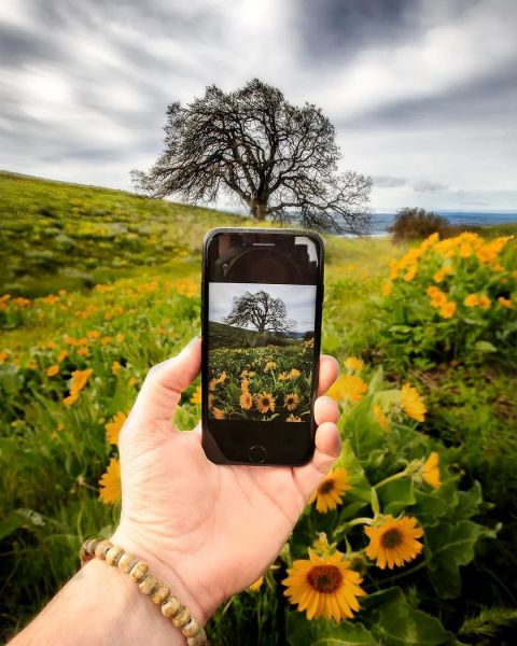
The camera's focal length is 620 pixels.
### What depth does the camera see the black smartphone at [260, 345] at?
approx. 35.1 centimeters

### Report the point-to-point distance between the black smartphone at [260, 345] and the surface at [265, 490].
approx. 8.6 centimeters

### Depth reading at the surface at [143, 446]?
approx. 34.6 centimeters

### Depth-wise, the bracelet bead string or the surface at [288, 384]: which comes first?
the bracelet bead string

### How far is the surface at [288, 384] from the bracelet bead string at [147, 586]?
approx. 13.2 centimeters

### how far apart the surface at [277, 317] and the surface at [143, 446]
approx. 10.4 centimeters

